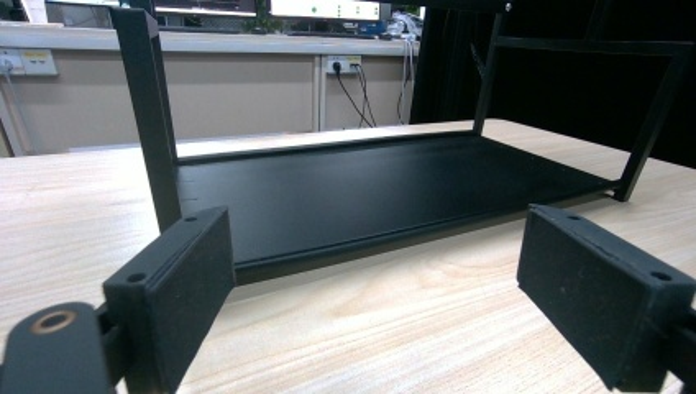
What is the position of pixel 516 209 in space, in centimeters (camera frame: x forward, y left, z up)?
(25.4, -12.1, -0.8)

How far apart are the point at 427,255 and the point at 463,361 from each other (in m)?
0.078

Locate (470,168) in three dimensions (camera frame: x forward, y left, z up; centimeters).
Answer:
(33.8, -11.6, 2.8)

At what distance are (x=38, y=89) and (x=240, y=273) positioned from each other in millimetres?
1436

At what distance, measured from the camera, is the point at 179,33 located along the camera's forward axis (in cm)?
137.5

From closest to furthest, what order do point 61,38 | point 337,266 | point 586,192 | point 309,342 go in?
point 309,342 → point 337,266 → point 586,192 → point 61,38

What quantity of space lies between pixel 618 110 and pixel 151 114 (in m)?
1.177

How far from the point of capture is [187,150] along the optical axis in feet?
1.243

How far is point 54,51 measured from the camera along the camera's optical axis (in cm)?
113.6

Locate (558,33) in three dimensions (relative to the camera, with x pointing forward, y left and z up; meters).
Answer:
(1.070, -0.640, 0.498)

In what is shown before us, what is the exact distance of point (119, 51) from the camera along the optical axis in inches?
47.40

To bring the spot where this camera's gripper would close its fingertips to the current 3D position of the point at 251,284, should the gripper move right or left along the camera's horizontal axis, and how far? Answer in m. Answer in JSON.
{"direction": "left", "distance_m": 0.059}

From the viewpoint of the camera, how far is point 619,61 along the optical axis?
941 millimetres

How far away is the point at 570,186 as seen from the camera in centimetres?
30.4

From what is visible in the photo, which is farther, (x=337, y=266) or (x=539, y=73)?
(x=539, y=73)

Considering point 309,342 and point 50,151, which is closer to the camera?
point 309,342

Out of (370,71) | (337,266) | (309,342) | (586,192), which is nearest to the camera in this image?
(309,342)

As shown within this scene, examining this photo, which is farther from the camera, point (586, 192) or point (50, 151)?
point (50, 151)

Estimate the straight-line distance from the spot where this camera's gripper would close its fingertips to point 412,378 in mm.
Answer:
68

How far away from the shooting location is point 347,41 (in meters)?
1.556

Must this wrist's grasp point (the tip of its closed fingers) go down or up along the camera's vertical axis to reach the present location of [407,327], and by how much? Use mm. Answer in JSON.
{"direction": "down", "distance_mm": 51}

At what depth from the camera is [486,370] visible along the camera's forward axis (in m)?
0.142

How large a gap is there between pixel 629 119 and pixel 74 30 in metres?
1.725

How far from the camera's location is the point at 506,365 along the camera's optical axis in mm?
145

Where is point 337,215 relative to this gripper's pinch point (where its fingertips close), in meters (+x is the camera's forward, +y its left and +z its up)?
(0.123, 0.016, -0.004)

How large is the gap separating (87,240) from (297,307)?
146 millimetres

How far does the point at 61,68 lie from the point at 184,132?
0.417 metres
